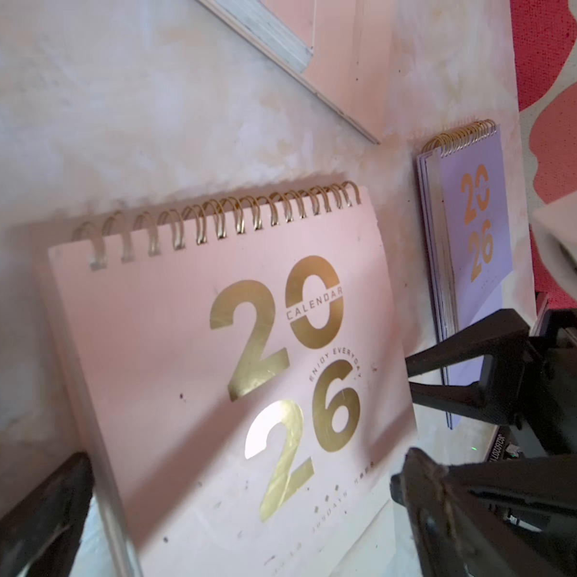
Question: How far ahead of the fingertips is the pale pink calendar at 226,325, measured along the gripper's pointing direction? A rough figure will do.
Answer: about 3 cm

